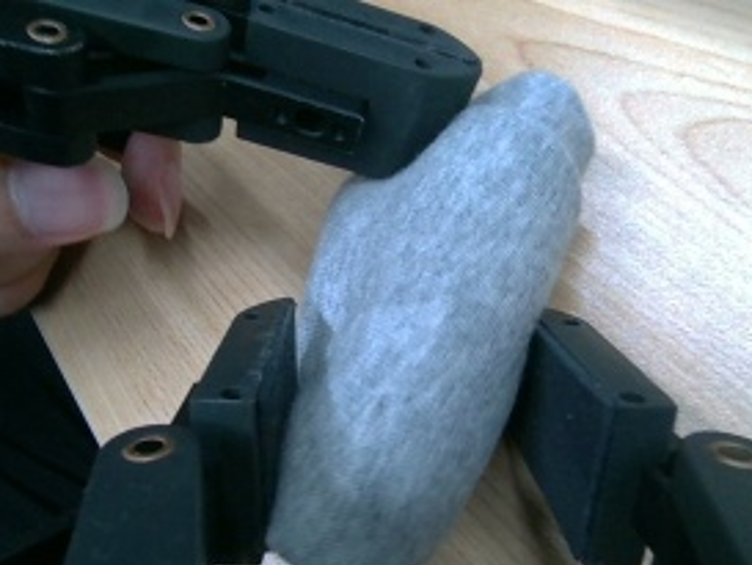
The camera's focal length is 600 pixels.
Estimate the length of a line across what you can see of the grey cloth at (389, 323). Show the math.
True size ≈ 3.4 cm
Endpoints: (306, 294), (519, 369)
Apparent size = sqrt((519 - 306)^2 + (369 - 294)^2) = 226 px
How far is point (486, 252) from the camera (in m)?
0.080
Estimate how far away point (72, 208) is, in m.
0.104
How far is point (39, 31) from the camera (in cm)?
8.3
